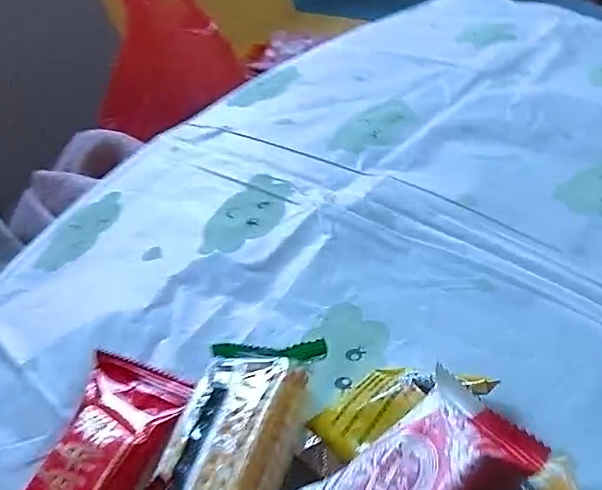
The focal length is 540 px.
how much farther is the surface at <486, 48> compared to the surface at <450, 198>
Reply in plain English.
Looks like 5.4 inches.
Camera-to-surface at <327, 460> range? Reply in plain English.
7.0 inches from the camera.
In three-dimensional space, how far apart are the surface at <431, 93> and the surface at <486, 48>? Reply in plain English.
Estimated: 3.8 inches.
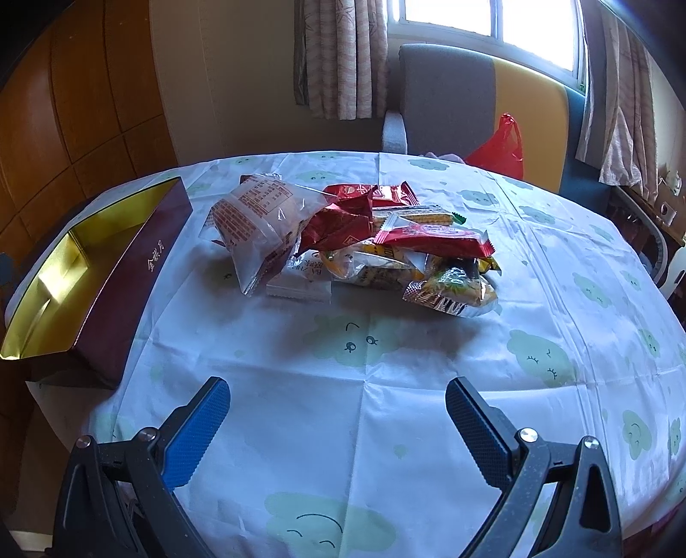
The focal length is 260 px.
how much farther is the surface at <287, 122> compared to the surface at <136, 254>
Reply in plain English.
Looks like 38.3 inches.
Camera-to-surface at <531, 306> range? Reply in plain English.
7.5 inches from the camera.
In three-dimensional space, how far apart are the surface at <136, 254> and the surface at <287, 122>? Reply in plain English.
Estimated: 52.3 inches.
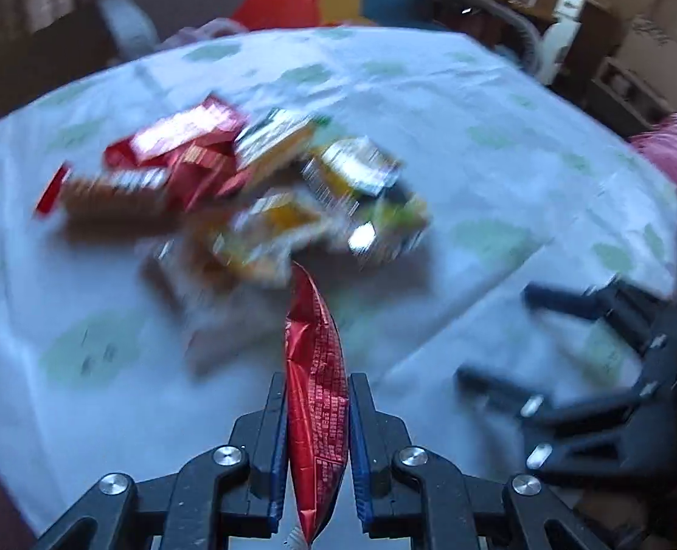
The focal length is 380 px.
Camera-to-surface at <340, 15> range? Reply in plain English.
39.6 inches from the camera.
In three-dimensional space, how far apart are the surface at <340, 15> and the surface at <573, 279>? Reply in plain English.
Estimated: 45.2 inches.
